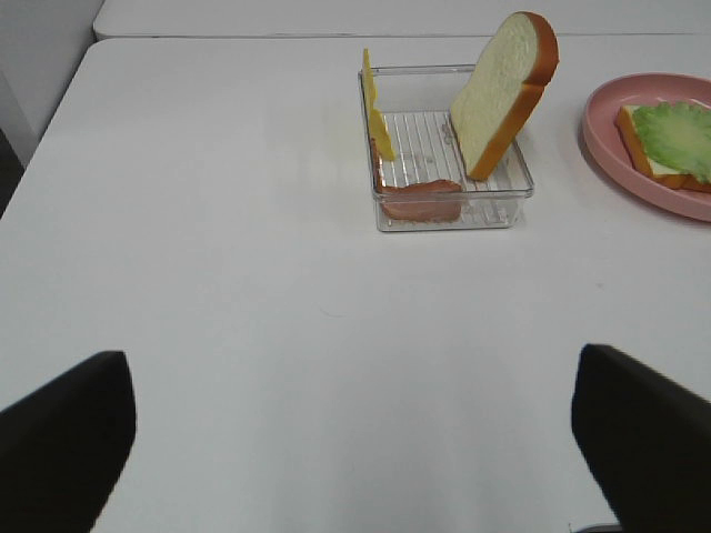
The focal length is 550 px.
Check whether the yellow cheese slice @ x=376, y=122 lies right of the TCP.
yes

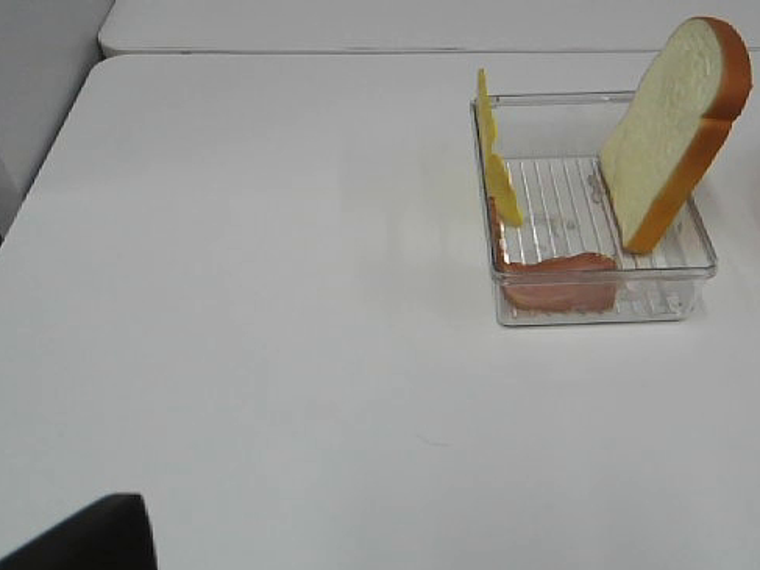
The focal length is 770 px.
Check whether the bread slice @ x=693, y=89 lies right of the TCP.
yes

